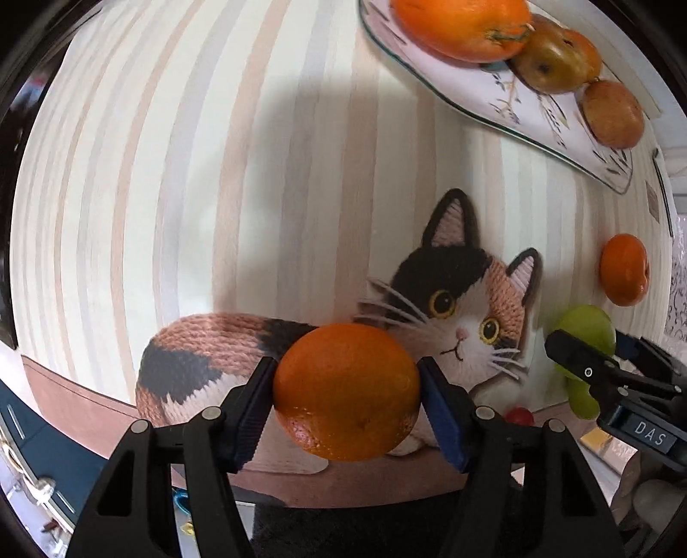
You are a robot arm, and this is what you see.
How far does the plate at x=472, y=86 lie from the point of view of this shot in millimetres?
Answer:
109
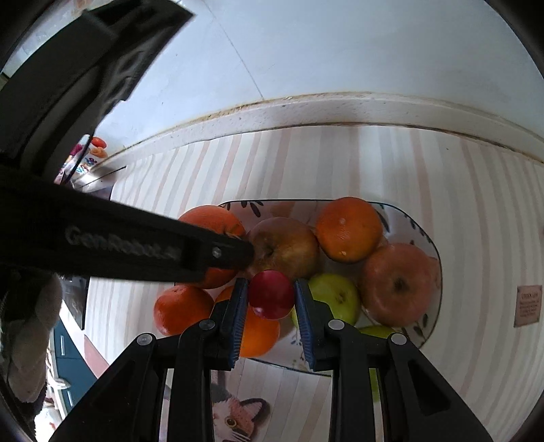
How far does the leaf-patterned plate at x=403, y=218 lie from the point of view of this shot in millimetres?
Answer:
160
